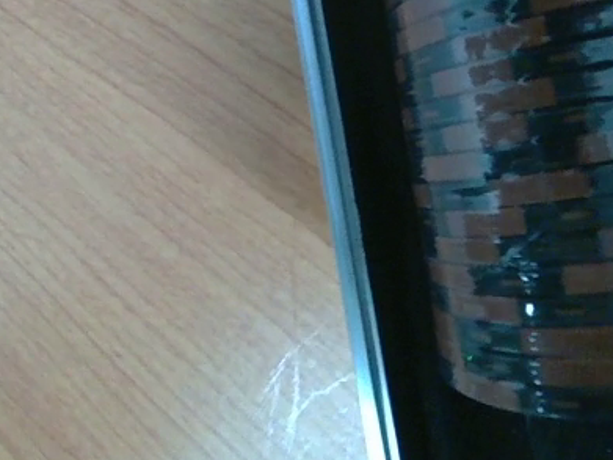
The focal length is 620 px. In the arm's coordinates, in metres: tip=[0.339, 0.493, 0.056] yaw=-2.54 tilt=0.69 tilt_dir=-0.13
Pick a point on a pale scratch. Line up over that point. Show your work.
Pale scratch: pixel (297, 407)
Going straight down, the gripper lands at: (336, 313)
Error right in the picture ≈ -0.009 m
Error up in the picture ≈ -0.022 m
Picture right, in the arm's axes = (cos(yaw), sin(yaw)) = (cos(-2.54), sin(-2.54)) = (-0.824, -0.566)
Picture up, in the arm's axes = (-sin(yaw), cos(yaw)) = (0.566, -0.824)
Move = error right × picture right + error up × picture up = -0.009 × (-0.824, -0.566) + (-0.022) × (0.566, -0.824) = (-0.005, 0.023) m
Target = tip + move = (0.339, 0.493) + (-0.005, 0.023) = (0.334, 0.516) m
Distance to move = √((-0.005)² + 0.023²) = 0.024 m
Lined up before the move (within 0.02 m)? 0.024 ≥ 0.02, so no
